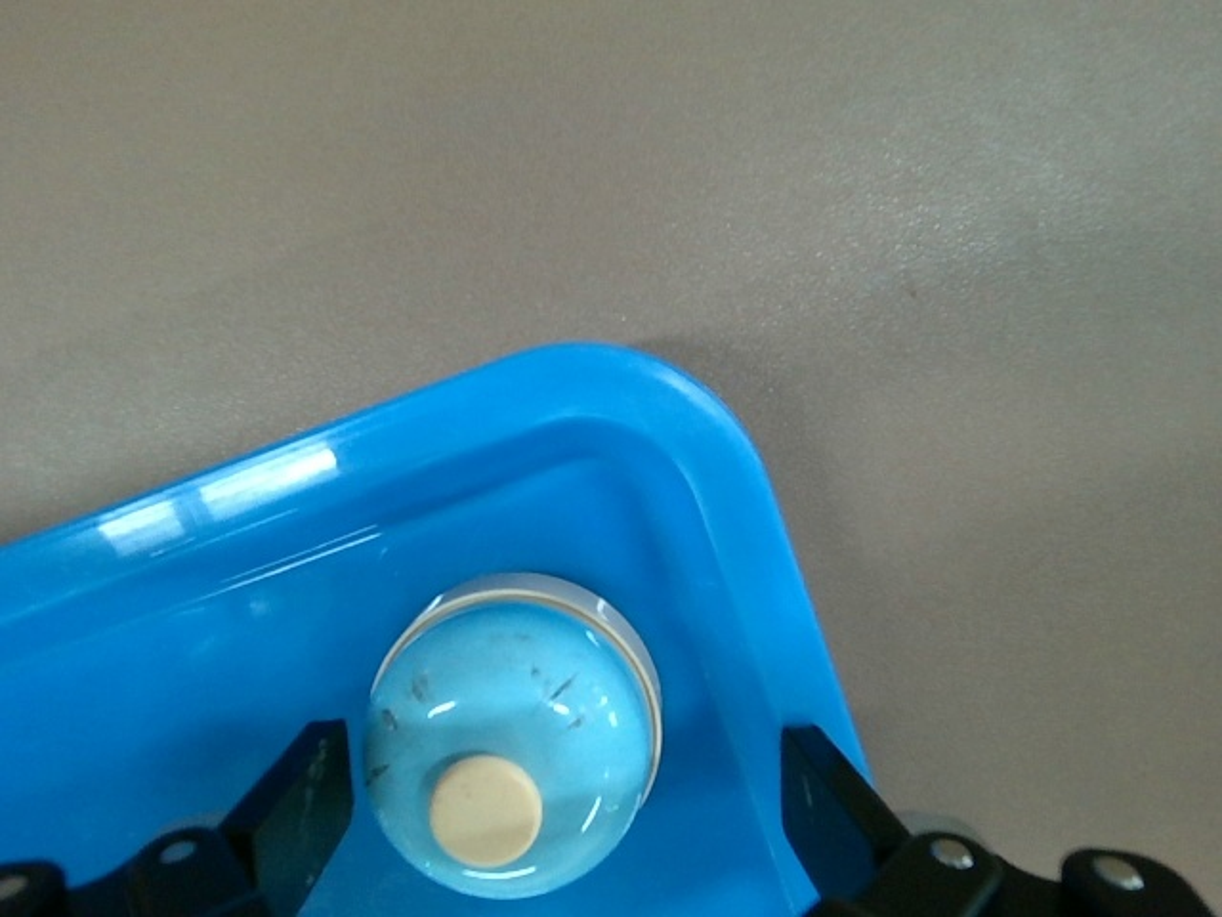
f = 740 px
1. Ignore everything else; how wide is the cream button? Round it.
Approximately 2 cm.
2. Please tell me the depth of the cream button as seen from the camera. Round it.
It's about 13 cm away.
